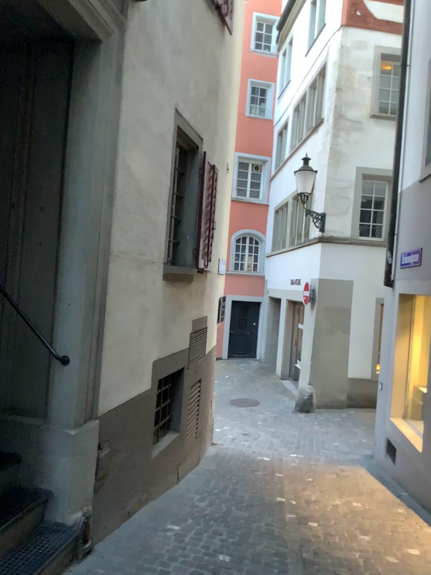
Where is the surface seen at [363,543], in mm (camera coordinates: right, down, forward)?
(1222, 2150, 3904)

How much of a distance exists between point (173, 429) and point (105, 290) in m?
2.25

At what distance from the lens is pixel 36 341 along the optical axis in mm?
3037

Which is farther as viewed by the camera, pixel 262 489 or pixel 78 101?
pixel 262 489

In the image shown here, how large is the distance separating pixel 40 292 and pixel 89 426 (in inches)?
35.7

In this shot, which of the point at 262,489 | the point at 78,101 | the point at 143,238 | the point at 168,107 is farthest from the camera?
the point at 262,489

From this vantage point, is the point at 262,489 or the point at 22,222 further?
the point at 262,489

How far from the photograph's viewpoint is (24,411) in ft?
9.99

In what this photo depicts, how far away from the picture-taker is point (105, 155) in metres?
2.96

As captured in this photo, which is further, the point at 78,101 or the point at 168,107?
the point at 168,107

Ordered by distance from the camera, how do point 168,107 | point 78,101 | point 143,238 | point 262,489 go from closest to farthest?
point 78,101 → point 143,238 → point 168,107 → point 262,489

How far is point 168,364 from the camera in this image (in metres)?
4.54

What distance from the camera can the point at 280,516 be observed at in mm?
4320

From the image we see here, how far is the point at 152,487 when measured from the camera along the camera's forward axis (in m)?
4.27

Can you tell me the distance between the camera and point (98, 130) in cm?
294

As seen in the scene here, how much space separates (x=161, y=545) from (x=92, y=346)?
1547mm

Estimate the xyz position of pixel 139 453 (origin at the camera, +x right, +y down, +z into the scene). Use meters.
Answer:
(-0.57, 1.31, 3.61)

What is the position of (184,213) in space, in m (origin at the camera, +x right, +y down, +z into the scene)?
(-0.31, -0.68, 4.79)

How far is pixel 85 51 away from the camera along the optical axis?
295 centimetres

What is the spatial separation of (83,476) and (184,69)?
11.5 ft

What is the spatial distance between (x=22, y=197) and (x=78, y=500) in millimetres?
1940

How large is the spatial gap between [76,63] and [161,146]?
1.05 meters

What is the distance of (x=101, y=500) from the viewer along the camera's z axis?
338 cm
